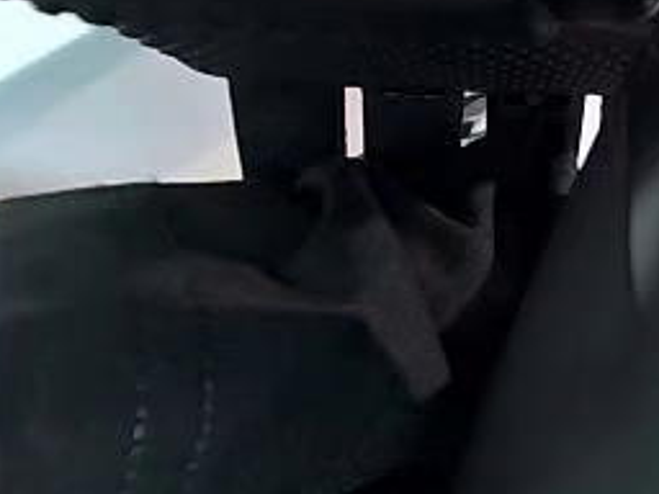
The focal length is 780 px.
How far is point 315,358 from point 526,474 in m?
0.023

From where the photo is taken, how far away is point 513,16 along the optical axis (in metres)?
0.065

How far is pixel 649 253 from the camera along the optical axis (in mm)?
59

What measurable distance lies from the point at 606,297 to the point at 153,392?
0.144 feet

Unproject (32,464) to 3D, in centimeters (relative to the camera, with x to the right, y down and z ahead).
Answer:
(-2.6, 2.0, 7.9)

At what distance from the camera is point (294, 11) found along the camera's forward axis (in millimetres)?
70

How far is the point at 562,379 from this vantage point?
0.069 meters

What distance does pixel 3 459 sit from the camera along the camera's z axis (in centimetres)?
7.8

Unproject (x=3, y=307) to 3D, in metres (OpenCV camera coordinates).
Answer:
(-0.029, 0.006, 0.082)

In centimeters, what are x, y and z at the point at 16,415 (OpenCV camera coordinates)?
(-2.7, 1.5, 7.9)

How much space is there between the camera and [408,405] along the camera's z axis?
0.265ft

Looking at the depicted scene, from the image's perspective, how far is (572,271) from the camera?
0.222ft

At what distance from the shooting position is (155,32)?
2.98 inches

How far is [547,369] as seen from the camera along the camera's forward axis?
7.0cm
